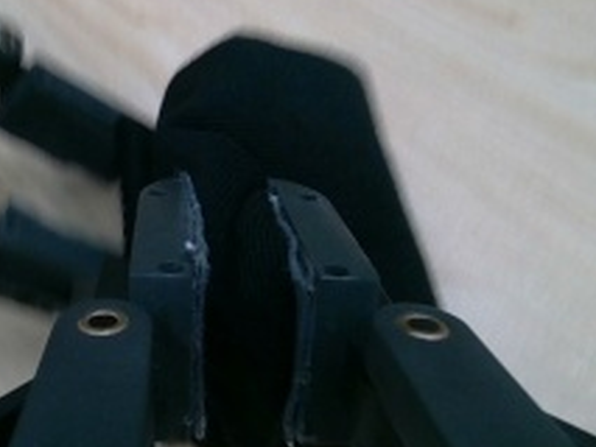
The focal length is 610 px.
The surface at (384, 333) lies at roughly 72 mm from the camera.
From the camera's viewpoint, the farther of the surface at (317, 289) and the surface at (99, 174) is the surface at (99, 174).
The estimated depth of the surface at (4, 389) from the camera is 134 mm.
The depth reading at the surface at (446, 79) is 207 mm.
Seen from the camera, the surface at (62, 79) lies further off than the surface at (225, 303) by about 49 mm.
